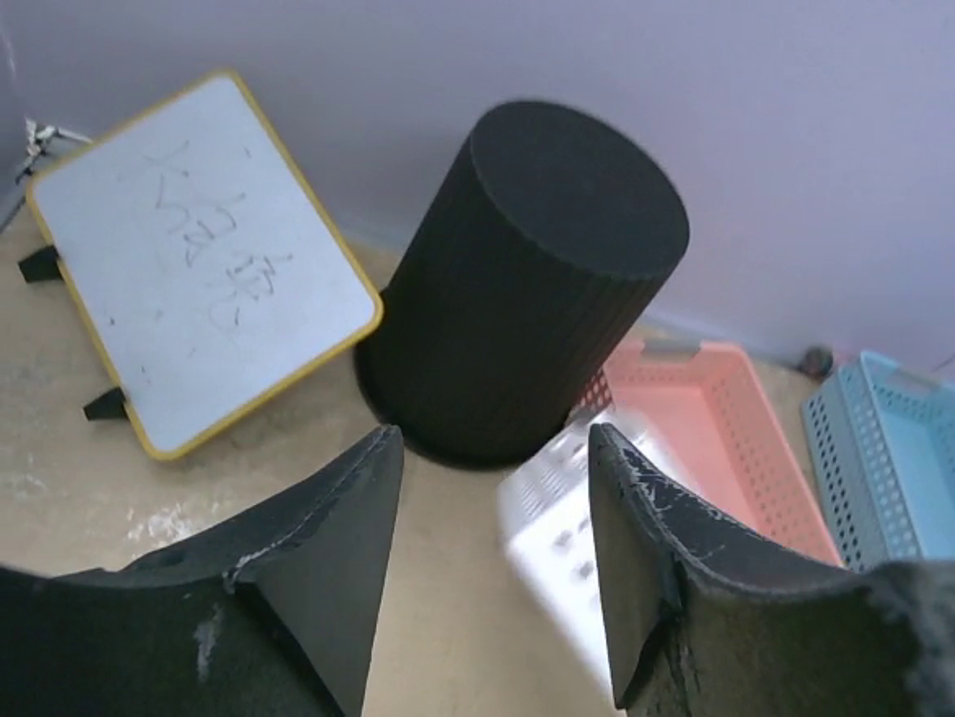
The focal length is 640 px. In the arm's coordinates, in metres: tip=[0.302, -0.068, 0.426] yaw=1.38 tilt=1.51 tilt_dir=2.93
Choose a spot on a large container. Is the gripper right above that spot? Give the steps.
Large container: at (551, 235)
Where the gripper would land: (287, 703)
Error right in the image: about 0.086 m
Error up in the image: about 0.242 m
Image right, in the arm's axes = (cos(yaw), sin(yaw)) = (cos(1.38), sin(1.38)) = (0.190, 0.982)
Image up, in the arm's axes = (-sin(yaw), cos(yaw)) = (-0.982, 0.190)
Move = error right * image right + error up * image up = 0.086 * (0.190, 0.982) + 0.242 * (-0.982, 0.190) = (-0.221, 0.130) m
Goal = tip + move = (0.302, -0.068) + (-0.221, 0.130) = (0.081, 0.062) m
Distance to move = sqrt((-0.221)^2 + 0.130^2) = 0.256 m
Lined up (within 0.02 m)? 0.256 >= 0.02, so no
